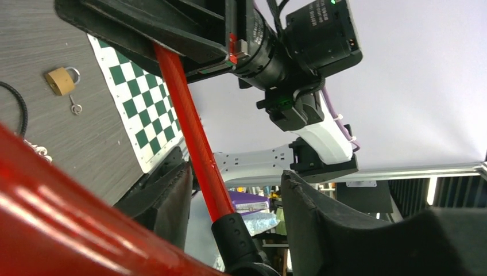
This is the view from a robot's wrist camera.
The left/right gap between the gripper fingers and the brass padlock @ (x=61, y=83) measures 0.278 m to the left.
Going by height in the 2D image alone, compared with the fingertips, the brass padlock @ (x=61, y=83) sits higher.
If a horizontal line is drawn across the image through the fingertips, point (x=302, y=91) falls above it.
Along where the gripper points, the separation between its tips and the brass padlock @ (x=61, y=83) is 0.230 m.
